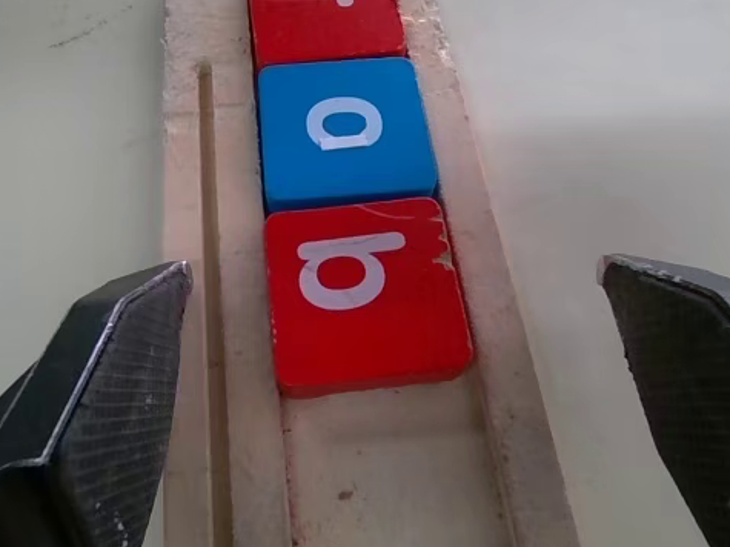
The wooden tray seen at (x=348, y=493) appears at a camera distance of 91 mm.
The point at (x=676, y=466) sits 85 mm from the camera.
Measured in 3D, the distance from the wooden tray seen at (x=348, y=493) to the point at (x=557, y=280) is 52 mm.
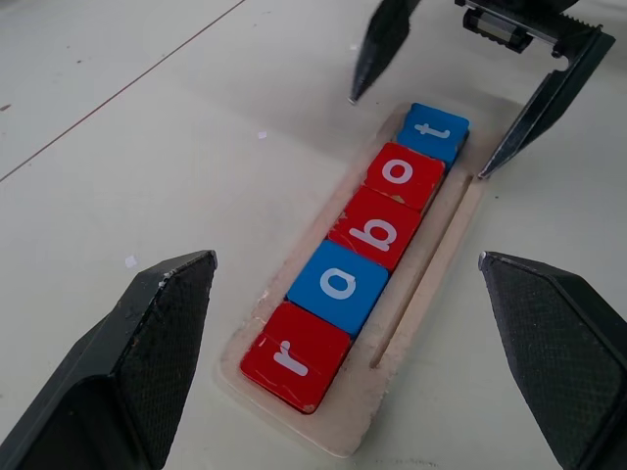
The point at (x=88, y=131) appears at a camera distance of 208 mm.
The letter blocks seen at (x=377, y=230) sits 168 mm from the camera.
Measured in 3D, the distance from the letter blocks seen at (x=377, y=230) to the single wooden tray seen at (x=431, y=257) is 26 mm.
